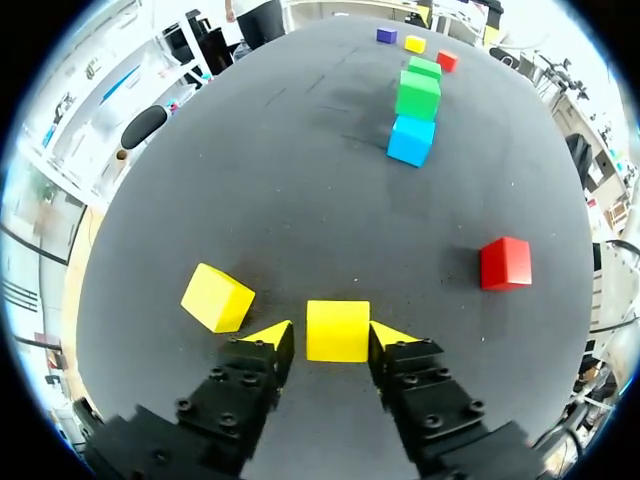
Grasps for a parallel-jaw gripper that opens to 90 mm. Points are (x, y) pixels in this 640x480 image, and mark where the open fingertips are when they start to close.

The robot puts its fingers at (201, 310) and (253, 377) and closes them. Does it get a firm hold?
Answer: No

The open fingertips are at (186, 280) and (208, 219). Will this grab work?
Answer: No

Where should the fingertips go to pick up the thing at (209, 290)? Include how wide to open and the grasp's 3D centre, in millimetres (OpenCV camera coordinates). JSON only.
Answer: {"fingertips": [[188, 273], [274, 330]], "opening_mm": 79, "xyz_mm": [-69, 37, 123]}

